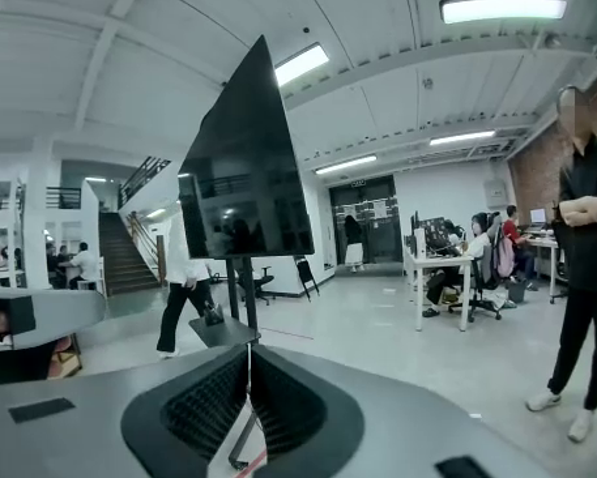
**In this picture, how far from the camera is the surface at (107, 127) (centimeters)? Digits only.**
165.4

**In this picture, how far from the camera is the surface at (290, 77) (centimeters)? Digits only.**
148.1

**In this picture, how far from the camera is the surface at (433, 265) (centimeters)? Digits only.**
191.6

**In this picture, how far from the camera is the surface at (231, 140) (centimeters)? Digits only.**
68.3

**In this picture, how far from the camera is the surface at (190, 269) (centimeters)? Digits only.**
156.3

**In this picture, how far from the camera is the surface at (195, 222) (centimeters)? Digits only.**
114.3

